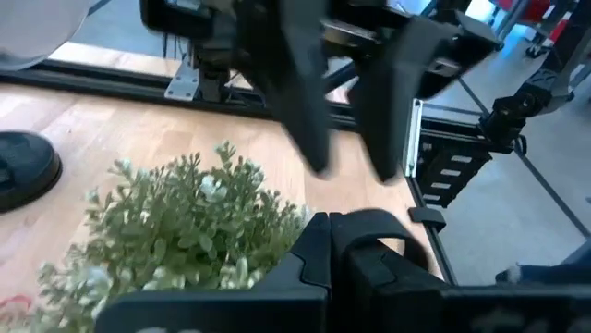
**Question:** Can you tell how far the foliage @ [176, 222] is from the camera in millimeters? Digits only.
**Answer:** 169

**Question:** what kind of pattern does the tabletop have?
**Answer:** light wood grain in plank-like strips

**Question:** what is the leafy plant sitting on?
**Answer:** it's on the light wooden tabletop.

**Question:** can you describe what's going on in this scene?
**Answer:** a light wooden table holds a bushy green plant with pale tips, and a round black object sits off to the left. dark gripper parts and other black robot hardware fill much of the view, with black metal rails along the table edges. a grey floor is visible beyond the table.

